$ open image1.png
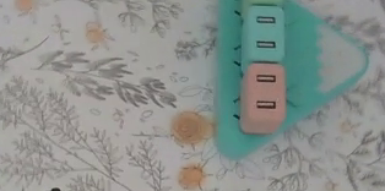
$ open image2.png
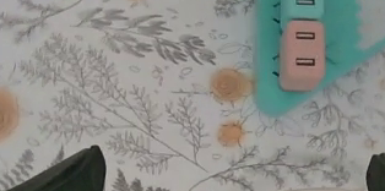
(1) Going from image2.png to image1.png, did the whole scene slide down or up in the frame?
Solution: down
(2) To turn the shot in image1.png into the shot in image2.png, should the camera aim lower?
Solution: yes
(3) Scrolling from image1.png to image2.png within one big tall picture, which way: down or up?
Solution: down
